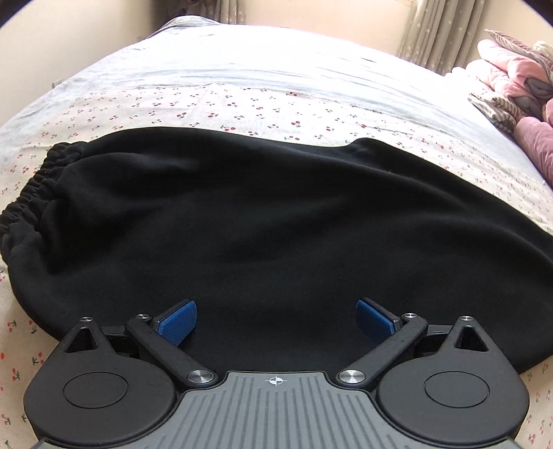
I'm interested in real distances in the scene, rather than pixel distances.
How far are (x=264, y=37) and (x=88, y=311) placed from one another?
1003 millimetres

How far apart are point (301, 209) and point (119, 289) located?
0.148 meters

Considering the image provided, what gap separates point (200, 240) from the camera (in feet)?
0.580

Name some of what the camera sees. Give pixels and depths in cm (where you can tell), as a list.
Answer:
- gathered elastic waistband [30, 193]
- black pants [277, 214]: 20.1 cm

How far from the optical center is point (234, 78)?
0.412 meters

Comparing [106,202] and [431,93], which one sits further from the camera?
[431,93]

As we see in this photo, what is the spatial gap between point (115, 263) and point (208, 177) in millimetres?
99

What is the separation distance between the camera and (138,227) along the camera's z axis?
0.168m

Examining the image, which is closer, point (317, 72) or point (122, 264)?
point (122, 264)

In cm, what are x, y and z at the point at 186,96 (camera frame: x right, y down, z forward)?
(-14.0, -21.8, 33.7)

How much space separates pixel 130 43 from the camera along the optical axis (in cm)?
120.5

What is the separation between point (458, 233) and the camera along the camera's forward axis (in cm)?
20.8

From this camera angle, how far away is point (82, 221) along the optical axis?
0.474 feet

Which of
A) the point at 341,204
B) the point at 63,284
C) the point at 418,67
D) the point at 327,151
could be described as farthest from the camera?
the point at 418,67

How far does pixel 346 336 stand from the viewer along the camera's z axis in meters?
0.151

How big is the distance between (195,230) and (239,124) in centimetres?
17.8

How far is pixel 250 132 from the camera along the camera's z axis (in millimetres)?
285

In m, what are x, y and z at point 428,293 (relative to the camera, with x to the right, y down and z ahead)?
(0.120, 0.044, 0.177)
